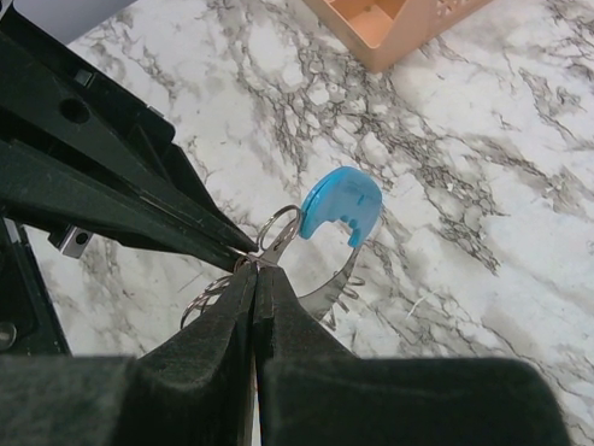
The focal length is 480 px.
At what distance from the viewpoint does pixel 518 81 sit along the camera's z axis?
0.485 m

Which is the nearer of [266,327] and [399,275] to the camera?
[266,327]

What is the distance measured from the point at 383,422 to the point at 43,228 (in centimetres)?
21.1

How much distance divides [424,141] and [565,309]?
197mm

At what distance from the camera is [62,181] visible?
161 mm

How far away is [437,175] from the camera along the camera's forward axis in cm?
46.4

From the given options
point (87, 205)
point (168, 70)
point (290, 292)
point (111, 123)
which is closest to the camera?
point (290, 292)

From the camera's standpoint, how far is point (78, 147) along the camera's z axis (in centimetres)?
16.1

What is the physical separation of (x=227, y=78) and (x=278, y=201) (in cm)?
17.5

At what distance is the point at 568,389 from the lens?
1.250ft

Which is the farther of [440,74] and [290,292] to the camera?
[440,74]

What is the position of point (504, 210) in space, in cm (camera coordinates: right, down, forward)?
(19.0, -1.2, 44.0)

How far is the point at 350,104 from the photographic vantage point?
51.0cm

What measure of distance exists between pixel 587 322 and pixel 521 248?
0.077 m

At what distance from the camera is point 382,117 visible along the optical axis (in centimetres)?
49.7

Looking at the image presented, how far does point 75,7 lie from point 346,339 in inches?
22.37

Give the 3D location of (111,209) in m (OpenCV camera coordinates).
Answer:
(-0.066, -0.005, 0.165)

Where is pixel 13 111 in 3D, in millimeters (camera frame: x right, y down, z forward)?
(-93, -37, 151)

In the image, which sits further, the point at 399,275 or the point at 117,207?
the point at 399,275

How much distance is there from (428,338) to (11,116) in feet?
1.176

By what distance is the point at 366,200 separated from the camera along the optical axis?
0.767ft

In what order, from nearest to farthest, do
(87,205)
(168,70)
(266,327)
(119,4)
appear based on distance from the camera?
(266,327), (87,205), (168,70), (119,4)

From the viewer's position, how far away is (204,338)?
8.8 cm
